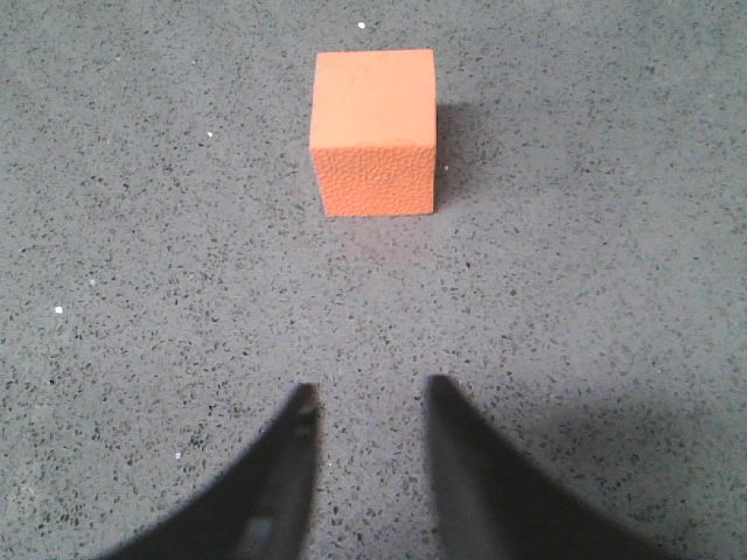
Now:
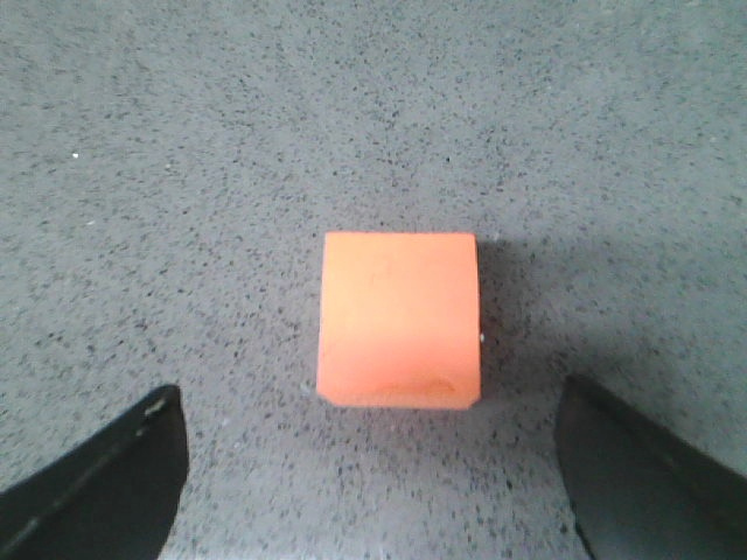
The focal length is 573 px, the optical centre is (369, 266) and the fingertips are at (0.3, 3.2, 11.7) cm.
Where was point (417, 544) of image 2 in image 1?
[392, 307]
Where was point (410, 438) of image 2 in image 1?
[387, 236]
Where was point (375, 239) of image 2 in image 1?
[356, 55]
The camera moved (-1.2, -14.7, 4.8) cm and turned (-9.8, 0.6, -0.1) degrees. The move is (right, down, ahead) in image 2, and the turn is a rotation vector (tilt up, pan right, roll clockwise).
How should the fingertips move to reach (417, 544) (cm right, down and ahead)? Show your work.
Same point in image 1: (392, 307)
Lens distortion: small
Without the rotation = (392, 307) rotated by (9.8, -0.6, 0.1) degrees = (386, 209)
Parallax in y = 209 - 544 = -335 px
Pixels from centre = 209 - 266 = -57 px
Depth = (focal length × move down - pixels from centre × move ahead) / parallax = (573 × (-14.7) - (-57) × 4.8) / (-335) = (-8423.1 - (-273.6)) / (-335) = -8149.5 / (-335) = 24.3 cm
Right of the camera = (x - centre x) × depth / focal length = (417 - 369) × 24.3 / 573 = 2.0 cm
Down from the camera = (y - centre y) × depth / focal length = (544 - 266) × 24.3 / 573 = 11.8 cm
From the fingertips = (right, down, depth) - fingertips = (2.0, 11.8, 24.3) - (0.3, 3.2, 11.7) = (1.7, 8.6, 12.6) cm
Would closing now pinch that exact spot? no
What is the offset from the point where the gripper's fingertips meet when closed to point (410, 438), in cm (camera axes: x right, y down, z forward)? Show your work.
Same point in image 1: (387, 236)
Lens distortion: small
Without the rotation = (387, 236) rotated by (9.8, -0.6, 0.1) degrees = (381, 136)
Parallax in y = 136 - 438 = -302 px
Pixels from centre = 136 - 266 = -130 px
Depth = (focal length × move down - pixels from centre × move ahead) / parallax = (573 × (-14.7) - (-130) × 4.8) / (-302) = (-8423.1 - (-624)) / (-302) = -7799.1 / (-302) = 25.8 cm
Right of the camera = (x - centre x) × depth / focal length = (410 - 369) × 25.8 / 573 = 1.8 cm
Down from the camera = (y - centre y) × depth / focal length = (438 - 266) × 25.8 / 573 = 7.7 cm
From the fingertips = (right, down, depth) - fingertips = (1.8, 7.7, 25.8) - (0.3, 3.2, 11.7) = (1.5, 4.5, 14.1) cm
Would closing now pinch that exact spot? no
